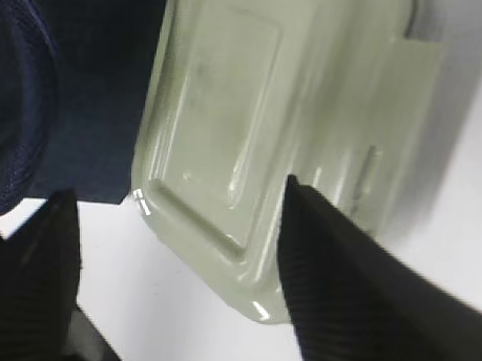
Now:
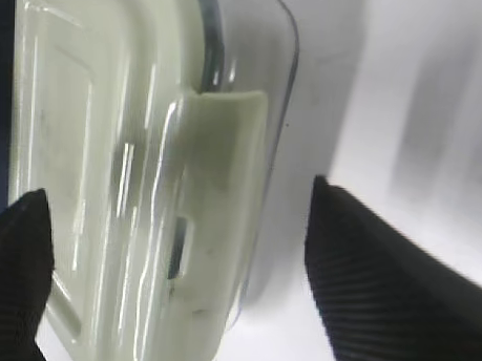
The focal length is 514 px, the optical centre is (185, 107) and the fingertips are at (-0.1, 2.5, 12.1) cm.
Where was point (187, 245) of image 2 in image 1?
[372, 170]
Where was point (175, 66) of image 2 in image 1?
[390, 14]
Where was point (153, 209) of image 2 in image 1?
[348, 139]
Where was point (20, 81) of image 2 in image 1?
[179, 39]
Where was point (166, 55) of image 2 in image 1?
[379, 6]
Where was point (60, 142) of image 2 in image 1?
[226, 90]
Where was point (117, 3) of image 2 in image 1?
out of view
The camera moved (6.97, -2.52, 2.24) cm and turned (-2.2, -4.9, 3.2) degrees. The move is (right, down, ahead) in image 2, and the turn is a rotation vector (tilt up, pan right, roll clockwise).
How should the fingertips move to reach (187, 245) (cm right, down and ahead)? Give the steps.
Match in image 1: (372, 170)
Lens distortion: small
With the camera's turn undone = (372, 170) rotated by (2.2, 4.9, -3.2) degrees = (426, 140)
Shift in x = 426 − 187 = 239 px
Pixels from centre = 426 − 185 = 241 px
Depth = (focal length × move right − pixels from centre × move ahead) / shift = (514 × 6.97 − 241 × 2.24) / 239 = (3582.58 − 539.84) / 239 = 3042.74 / 239 = 12.7 cm
Right of the camera = (x − centre x) × depth / focal length = (187 − 185) × 12.7 / 514 = 0.0 cm
Down from the camera = (y − centre y) × depth / focal length = (245 − 107) × 12.7 / 514 = 3.4 cm
From the fingertips = (right, down, depth) − fingertips = (0.0, 3.4, 12.7) − (-0.1, 2.5, 12.1) = (0.1, 0.9, 0.6) cm
Is that point where the fingertips would close? maybe
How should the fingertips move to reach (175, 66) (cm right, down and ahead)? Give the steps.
Match in image 1: (390, 14)
Lens distortion: small
With the camera's turn undone = (390, 14) rotated by (2.2, 4.9, -3.2) degrees = (438, -24)
Shift in x = 438 − 175 = 263 px
Pixels from centre = 438 − 185 = 253 px
Depth = (focal length × move right − pixels from centre × move ahead) / shift = (514 × 6.97 − 253 × 2.24) / 263 = (3582.58 − 566.72) / 263 = 3015.86 / 263 = 11.5 cm
Right of the camera = (x − centre x) × depth / focal length = (175 − 185) × 11.5 / 514 = -0.2 cm
Down from the camera = (y − centre y) × depth / focal length = (66 − 107) × 11.5 / 514 = -0.9 cm
From the fingertips = (right, down, depth) − fingertips = (-0.2, -0.9, 11.5) − (-0.1, 2.5, 12.1) = (-0.1, -3.4, -0.6) cm
Is that point where the fingertips would close? no
